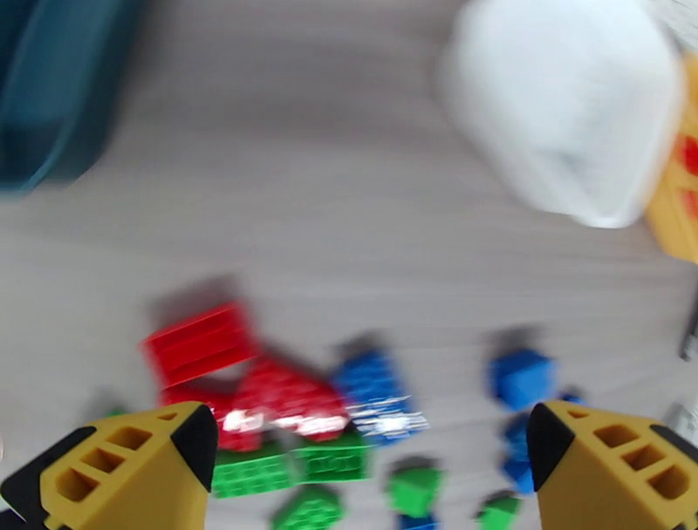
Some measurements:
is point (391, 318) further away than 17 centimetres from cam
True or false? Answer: True.
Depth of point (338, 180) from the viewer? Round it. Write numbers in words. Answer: Twenty-two centimetres.
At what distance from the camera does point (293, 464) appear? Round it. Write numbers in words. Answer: Twenty-two centimetres.
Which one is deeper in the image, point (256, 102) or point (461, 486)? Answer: Point (461, 486).
